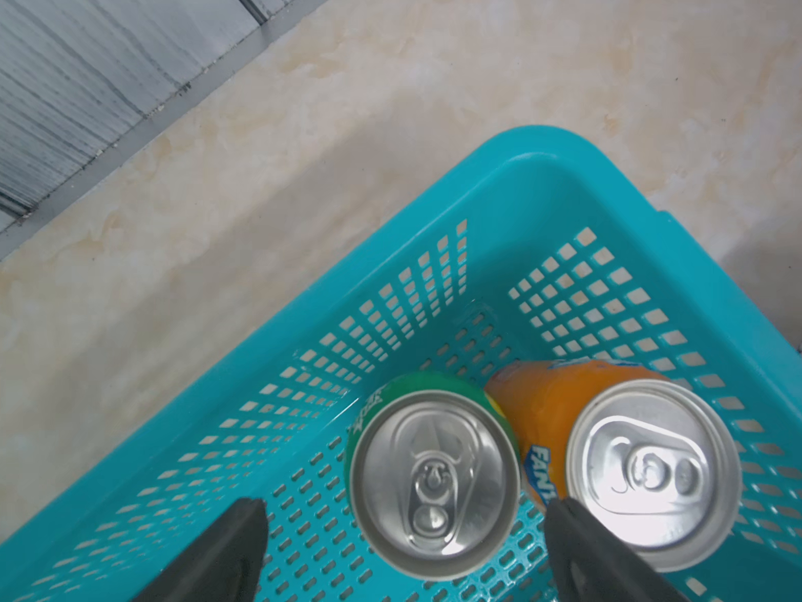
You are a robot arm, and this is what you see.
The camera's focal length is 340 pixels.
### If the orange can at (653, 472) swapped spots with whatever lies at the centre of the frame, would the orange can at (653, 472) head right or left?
left

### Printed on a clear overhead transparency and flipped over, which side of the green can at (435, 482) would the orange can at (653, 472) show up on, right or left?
left

